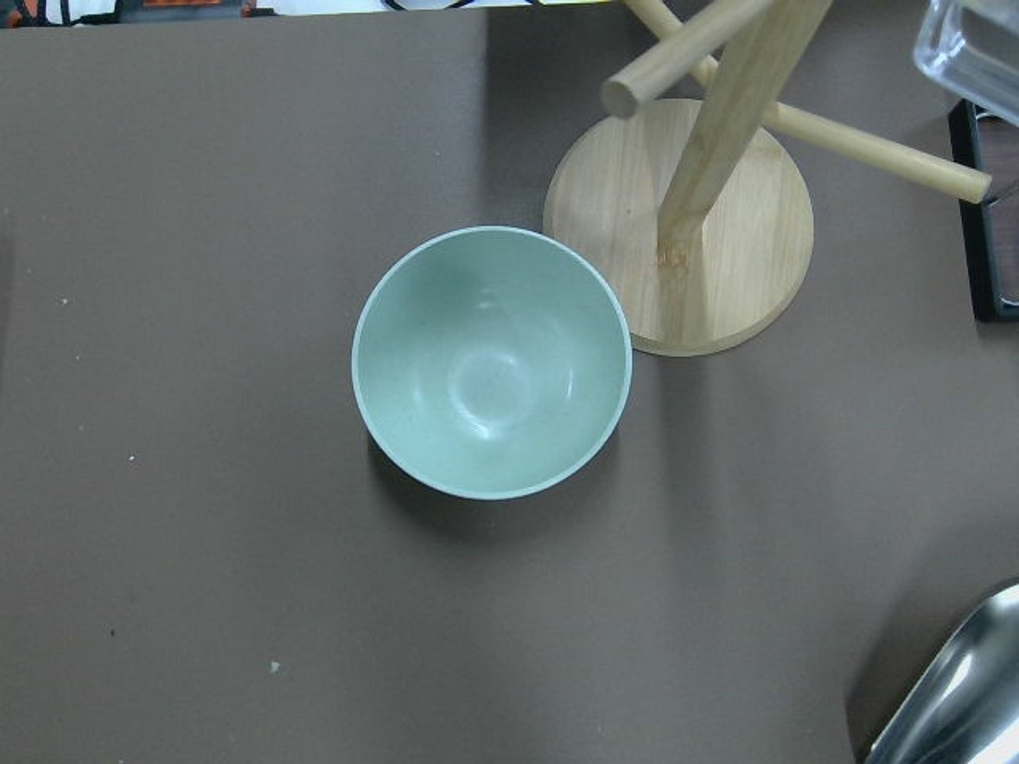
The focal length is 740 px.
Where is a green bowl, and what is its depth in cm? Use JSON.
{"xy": [494, 358], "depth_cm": 40.1}
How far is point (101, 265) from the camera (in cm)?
42.8
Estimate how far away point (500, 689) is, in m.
0.378
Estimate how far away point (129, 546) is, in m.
0.397
